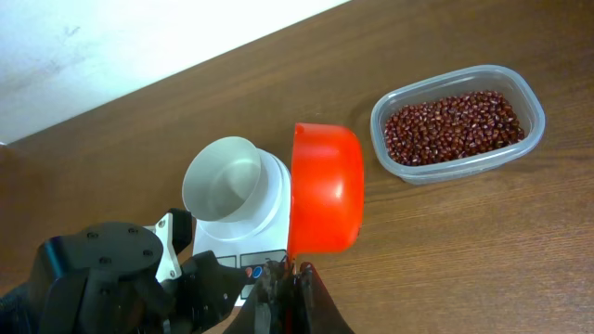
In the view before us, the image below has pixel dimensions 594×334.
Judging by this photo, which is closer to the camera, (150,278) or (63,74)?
(150,278)

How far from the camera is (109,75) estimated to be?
69.9cm

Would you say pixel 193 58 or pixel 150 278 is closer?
pixel 150 278

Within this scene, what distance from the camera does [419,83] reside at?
1.155 feet

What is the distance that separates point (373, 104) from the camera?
17.96 inches

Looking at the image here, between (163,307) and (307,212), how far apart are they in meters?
0.188

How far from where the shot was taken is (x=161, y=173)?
564 millimetres

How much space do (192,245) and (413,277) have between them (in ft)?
1.042

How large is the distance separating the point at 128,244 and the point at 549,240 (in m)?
0.386

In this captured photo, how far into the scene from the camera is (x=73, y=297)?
0.178 meters

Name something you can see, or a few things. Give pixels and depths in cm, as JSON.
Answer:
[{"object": "red scoop", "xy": [324, 189], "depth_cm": 9.8}]

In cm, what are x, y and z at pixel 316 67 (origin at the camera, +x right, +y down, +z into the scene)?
(4.0, -17.7, 53.8)

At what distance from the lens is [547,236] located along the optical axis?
0.304 m

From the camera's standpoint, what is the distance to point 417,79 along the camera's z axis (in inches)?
17.63

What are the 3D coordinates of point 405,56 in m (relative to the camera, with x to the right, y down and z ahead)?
(0.175, -0.175, 0.475)

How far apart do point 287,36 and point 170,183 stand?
366 millimetres

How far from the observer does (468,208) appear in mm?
343

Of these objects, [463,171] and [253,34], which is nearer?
[463,171]
